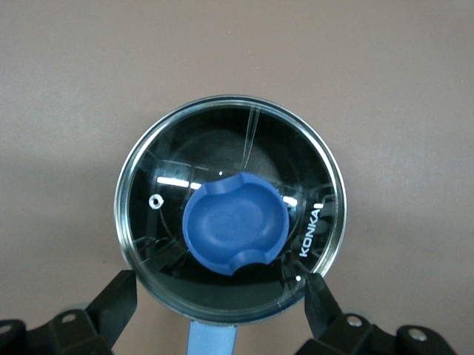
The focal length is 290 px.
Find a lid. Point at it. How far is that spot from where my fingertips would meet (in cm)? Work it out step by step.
Where the fingertips would meet: at (221, 289), depth ≈ 16.4 cm
Lid: at (175, 217), depth ≈ 23.4 cm
Ahead = object depth - fingertip depth = 23.4 - 16.4 = 7.0 cm
Right of the fingertips ≈ -4.2 cm
Down from the fingertips ≈ -3.2 cm
Total distance = √(ahead² + right² + down²) = √(7.0² + (-4.2)² + (-3.2)²) = 8.8 cm
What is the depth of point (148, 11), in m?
0.290
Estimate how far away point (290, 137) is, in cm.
23.7
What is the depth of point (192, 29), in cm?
29.3
